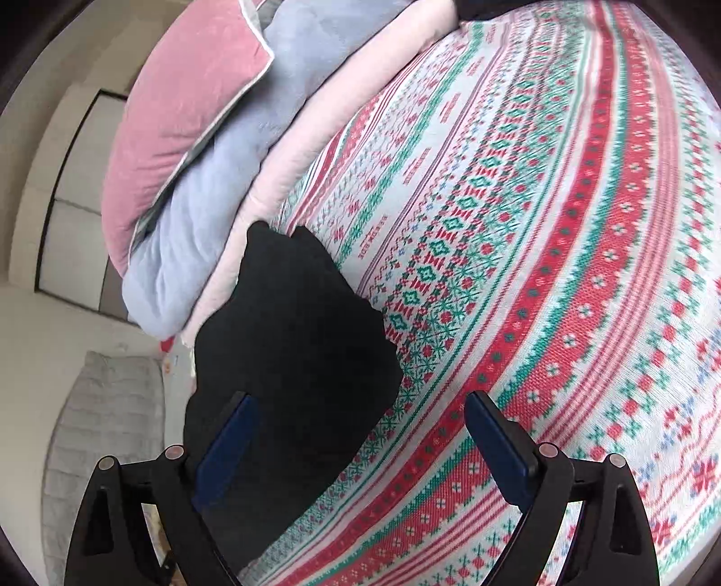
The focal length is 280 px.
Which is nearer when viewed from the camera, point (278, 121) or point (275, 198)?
point (278, 121)

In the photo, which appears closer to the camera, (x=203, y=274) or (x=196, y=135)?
(x=196, y=135)

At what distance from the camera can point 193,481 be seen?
0.06 m

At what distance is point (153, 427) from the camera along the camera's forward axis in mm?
990

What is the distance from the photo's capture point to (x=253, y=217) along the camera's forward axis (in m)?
0.42

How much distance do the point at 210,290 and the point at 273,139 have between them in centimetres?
33.2

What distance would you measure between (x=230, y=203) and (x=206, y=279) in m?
0.17

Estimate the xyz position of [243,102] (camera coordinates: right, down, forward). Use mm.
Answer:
(-168, -300, 277)

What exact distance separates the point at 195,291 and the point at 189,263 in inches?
3.19

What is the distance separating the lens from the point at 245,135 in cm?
32.0

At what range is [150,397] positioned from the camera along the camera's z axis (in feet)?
3.77

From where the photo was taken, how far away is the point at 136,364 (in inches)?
51.82

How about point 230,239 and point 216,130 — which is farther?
point 230,239

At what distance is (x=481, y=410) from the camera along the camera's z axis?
97 millimetres

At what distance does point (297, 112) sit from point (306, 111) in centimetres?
1.4

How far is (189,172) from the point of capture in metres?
0.35

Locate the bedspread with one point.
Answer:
(563, 271)

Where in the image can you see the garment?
(293, 343)

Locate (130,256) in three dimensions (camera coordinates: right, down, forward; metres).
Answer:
(-0.523, -0.135, 0.454)
